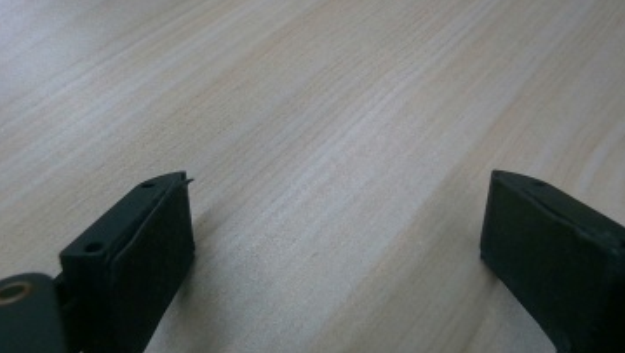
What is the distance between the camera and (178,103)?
0.413 feet

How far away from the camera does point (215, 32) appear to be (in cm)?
14.2

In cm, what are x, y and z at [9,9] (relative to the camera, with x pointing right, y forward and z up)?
(-12.0, 14.6, 6.6)

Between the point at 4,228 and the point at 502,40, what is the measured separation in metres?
0.176

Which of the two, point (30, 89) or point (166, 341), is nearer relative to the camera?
point (166, 341)

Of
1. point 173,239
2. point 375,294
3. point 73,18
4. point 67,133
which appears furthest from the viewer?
point 73,18

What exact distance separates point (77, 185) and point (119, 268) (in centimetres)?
6.7

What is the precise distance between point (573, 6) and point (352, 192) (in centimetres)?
12.8

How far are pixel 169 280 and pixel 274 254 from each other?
32mm

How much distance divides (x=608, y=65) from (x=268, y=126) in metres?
0.127

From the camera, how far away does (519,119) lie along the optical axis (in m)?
0.126

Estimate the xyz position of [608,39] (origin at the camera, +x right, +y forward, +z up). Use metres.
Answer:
(0.114, 0.145, 0.053)

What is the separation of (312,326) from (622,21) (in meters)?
0.167

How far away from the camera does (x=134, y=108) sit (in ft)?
0.409

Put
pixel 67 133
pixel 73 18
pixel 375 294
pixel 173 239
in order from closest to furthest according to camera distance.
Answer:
pixel 173 239, pixel 375 294, pixel 67 133, pixel 73 18

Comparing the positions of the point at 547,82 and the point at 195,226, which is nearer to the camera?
the point at 195,226

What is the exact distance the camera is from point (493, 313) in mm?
98

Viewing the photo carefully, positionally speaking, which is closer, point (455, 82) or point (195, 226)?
point (195, 226)

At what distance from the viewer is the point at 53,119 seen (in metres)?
0.122

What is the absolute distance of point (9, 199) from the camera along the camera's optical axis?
0.356ft

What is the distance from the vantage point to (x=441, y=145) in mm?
121

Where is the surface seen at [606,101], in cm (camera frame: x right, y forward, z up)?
(10.2, 13.0, 2.6)

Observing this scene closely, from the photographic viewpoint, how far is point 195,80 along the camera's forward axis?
0.131m
